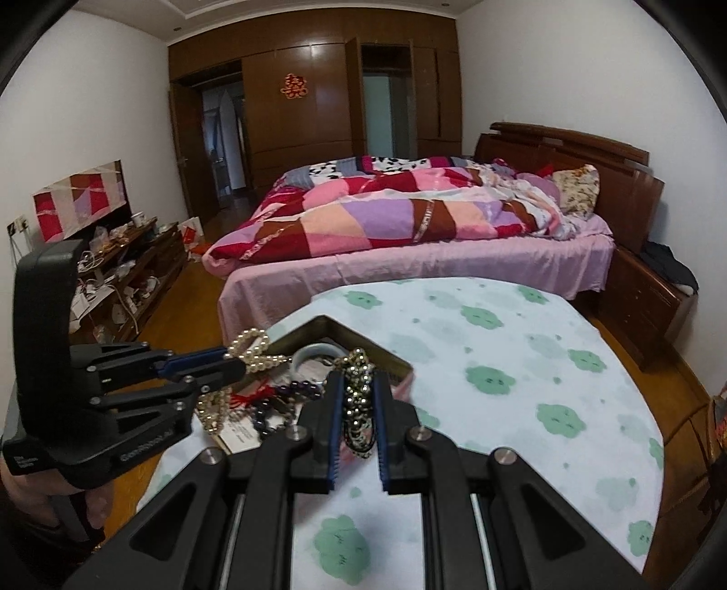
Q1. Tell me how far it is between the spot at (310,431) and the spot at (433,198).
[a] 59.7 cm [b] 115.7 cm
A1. b

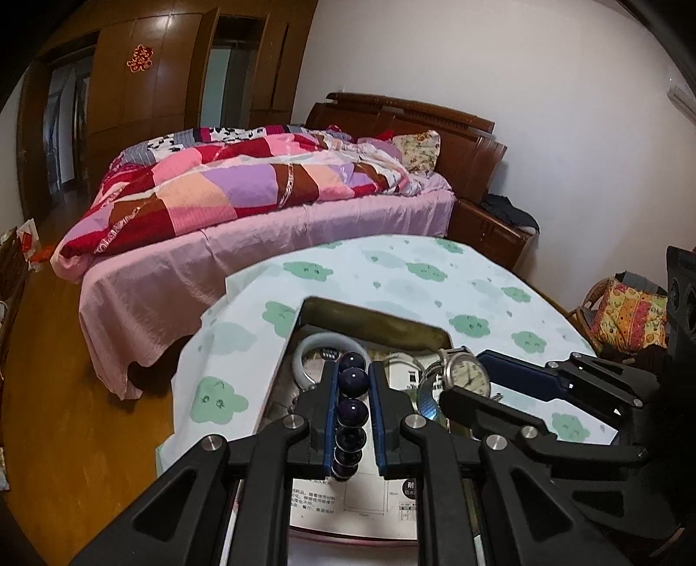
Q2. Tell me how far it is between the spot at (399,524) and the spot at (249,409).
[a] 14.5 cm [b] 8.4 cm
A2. a

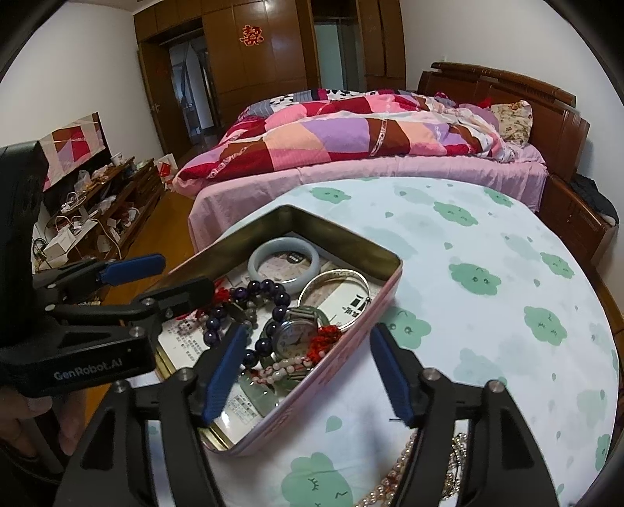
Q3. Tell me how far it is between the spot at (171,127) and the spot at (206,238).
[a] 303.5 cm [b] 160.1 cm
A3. a

